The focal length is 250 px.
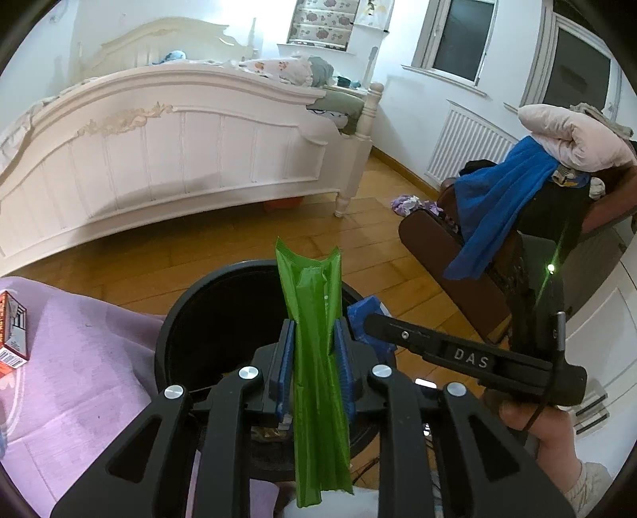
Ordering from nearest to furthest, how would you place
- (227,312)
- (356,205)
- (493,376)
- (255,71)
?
(493,376)
(227,312)
(255,71)
(356,205)

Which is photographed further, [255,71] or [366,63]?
[366,63]

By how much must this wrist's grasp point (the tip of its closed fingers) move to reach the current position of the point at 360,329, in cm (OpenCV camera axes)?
(4.0, 1.8, 7.0)

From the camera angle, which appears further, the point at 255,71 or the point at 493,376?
the point at 255,71

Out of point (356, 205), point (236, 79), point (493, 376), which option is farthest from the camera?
point (356, 205)

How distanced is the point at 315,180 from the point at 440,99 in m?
1.304

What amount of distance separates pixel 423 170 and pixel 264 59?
58.34 inches

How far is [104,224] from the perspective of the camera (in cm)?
64.9

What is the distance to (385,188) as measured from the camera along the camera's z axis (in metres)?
1.664

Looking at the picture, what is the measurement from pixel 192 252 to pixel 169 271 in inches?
5.09

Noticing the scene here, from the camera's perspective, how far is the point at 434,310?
0.939 m

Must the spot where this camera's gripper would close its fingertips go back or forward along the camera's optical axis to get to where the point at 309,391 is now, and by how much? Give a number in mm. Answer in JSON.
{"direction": "back", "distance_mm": 22}

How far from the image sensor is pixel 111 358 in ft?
0.359

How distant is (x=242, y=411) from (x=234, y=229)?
1052 millimetres

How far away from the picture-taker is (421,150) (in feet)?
5.388

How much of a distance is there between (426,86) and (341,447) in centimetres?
215.8

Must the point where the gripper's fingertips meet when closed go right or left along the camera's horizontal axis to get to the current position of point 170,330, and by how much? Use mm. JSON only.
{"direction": "left", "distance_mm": 159}

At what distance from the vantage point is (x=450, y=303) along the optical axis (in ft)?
3.236

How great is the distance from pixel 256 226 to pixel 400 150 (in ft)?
4.937

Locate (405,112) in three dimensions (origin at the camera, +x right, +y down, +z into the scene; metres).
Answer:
(0.774, -1.293, 1.661)

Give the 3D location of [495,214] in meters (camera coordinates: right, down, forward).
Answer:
(0.612, -0.175, 0.642)

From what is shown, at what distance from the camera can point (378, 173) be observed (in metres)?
1.846

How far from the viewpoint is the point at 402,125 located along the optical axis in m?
1.737

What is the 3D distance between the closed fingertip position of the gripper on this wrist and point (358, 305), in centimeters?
8.7

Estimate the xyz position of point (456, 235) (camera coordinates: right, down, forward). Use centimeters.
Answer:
(60.2, -13.0, 89.9)

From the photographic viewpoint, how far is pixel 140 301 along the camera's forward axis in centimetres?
70.5

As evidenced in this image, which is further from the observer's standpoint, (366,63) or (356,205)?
(366,63)
